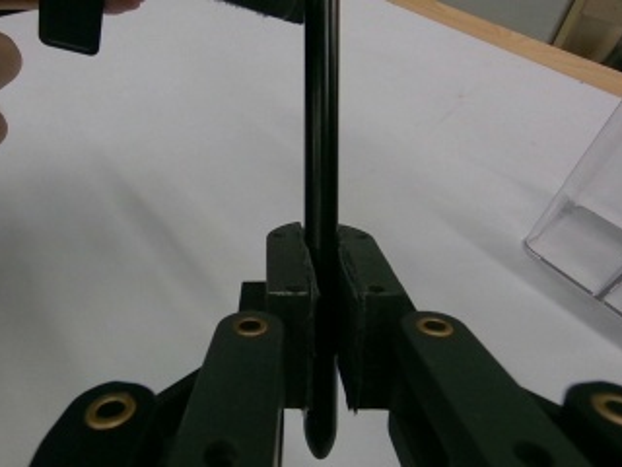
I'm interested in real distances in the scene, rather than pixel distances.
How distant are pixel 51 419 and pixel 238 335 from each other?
0.14 metres

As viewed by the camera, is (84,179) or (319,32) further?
(84,179)

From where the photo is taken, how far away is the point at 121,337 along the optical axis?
182mm

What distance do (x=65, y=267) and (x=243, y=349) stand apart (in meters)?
0.18

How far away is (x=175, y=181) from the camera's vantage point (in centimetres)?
25.0

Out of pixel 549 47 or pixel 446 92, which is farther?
pixel 549 47

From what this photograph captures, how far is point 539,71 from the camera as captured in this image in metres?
0.37

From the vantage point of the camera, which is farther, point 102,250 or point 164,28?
point 164,28

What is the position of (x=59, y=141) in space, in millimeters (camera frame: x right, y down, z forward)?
(-167, -61, 267)

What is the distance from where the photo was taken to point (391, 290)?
76 mm

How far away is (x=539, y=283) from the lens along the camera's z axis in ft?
0.72

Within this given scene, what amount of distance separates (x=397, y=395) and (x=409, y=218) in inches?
6.97

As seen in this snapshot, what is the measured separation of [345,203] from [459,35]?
0.26 m

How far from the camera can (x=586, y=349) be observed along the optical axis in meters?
0.20

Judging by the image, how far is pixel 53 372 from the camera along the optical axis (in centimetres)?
16.8

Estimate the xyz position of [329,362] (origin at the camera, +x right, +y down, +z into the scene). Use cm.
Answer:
(0.4, 2.7, 8.9)

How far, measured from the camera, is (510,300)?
0.21 m

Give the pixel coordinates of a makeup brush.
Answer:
(319, 146)
